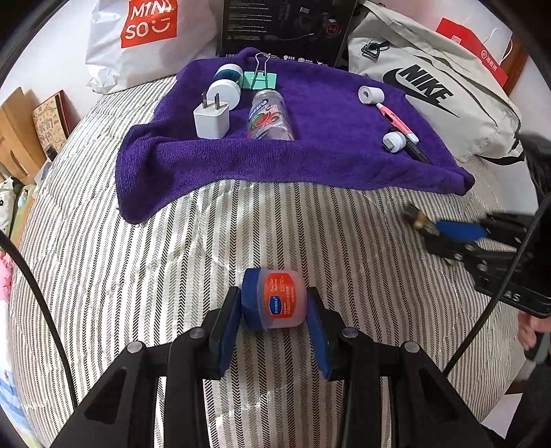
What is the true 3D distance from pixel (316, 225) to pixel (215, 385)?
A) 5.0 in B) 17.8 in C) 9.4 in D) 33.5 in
A

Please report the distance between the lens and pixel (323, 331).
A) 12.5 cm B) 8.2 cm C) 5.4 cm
B

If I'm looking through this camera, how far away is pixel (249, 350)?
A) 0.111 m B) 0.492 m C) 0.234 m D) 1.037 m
A

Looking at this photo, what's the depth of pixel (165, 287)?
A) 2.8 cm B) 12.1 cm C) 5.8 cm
B

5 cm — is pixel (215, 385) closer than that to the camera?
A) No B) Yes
A

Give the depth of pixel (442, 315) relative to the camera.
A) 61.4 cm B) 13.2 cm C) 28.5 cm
B

